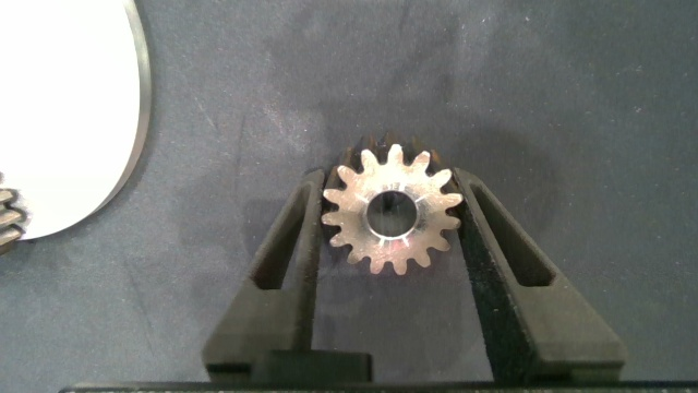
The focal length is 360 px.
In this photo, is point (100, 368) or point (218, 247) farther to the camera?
point (100, 368)

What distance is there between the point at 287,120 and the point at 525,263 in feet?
0.278

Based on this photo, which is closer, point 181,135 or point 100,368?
point 181,135

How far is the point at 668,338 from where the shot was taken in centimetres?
14.5

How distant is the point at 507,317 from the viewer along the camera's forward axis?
0.245 ft

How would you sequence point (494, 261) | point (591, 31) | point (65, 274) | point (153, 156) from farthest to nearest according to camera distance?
point (65, 274) > point (153, 156) > point (591, 31) > point (494, 261)

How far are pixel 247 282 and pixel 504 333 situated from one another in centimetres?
5.7

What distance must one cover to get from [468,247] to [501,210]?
0.54 inches

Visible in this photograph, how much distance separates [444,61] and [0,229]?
169mm

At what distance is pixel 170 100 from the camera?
121 millimetres

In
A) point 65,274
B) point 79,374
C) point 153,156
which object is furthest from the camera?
point 79,374

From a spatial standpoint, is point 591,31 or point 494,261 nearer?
point 494,261

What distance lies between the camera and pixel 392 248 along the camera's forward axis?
0.107 metres

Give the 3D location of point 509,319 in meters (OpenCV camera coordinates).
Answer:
(0.032, 0.025, 0.073)

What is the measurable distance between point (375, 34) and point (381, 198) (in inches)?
2.03

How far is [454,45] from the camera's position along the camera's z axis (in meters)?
0.110

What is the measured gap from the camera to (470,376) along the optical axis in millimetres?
157

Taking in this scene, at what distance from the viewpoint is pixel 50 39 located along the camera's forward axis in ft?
0.361

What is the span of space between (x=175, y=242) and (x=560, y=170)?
0.482ft

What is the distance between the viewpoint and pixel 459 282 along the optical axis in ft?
0.461

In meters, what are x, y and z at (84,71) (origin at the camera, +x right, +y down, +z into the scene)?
(-0.086, -0.040, 0.113)

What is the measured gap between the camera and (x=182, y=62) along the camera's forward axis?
11.6 cm

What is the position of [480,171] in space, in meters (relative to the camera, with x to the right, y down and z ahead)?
(0.044, -0.009, 0.124)
